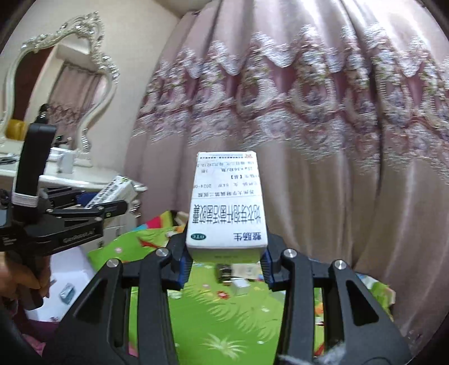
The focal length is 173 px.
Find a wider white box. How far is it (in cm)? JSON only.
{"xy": [227, 201], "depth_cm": 9.5}
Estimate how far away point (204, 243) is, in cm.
8.0
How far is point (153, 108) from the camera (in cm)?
97.2
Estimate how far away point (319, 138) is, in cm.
55.6
